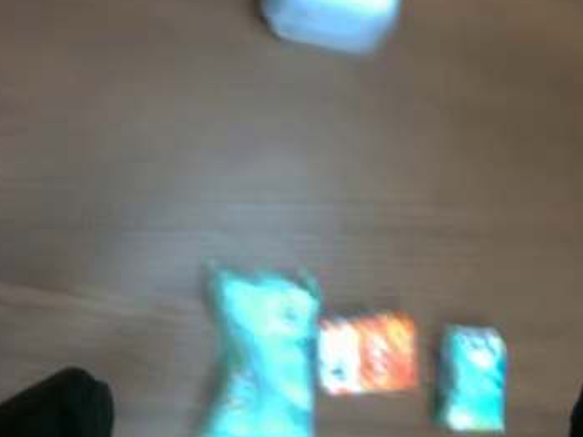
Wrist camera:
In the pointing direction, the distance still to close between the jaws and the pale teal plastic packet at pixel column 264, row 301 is twenty-five centimetres.
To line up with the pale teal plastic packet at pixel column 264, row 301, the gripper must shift left.
